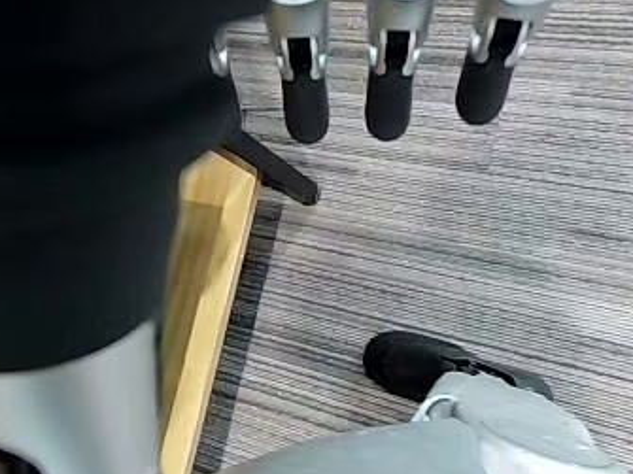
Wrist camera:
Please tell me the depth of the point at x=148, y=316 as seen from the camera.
0.062 m
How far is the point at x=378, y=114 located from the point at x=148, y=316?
0.137 m
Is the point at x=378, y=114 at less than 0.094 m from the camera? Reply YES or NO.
NO
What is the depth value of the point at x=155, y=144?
0.053 m
